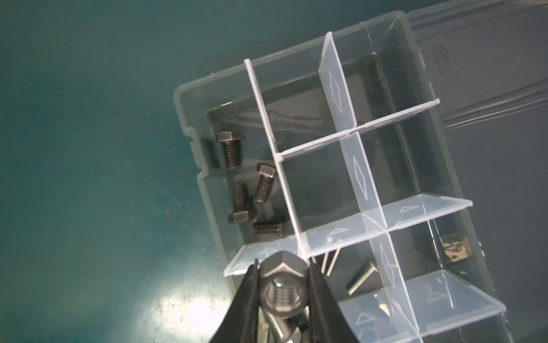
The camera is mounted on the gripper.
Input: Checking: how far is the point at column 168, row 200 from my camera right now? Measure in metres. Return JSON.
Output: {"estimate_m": 0.206}
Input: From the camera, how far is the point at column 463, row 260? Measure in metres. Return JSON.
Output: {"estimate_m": 0.185}
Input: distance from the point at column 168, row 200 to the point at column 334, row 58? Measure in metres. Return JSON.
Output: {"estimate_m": 0.205}
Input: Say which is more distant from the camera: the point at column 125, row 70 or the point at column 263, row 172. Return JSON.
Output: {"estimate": "point at column 125, row 70"}
